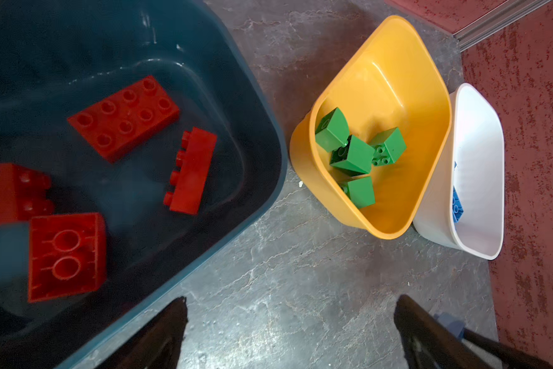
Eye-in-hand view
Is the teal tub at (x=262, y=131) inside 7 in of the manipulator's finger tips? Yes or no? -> yes
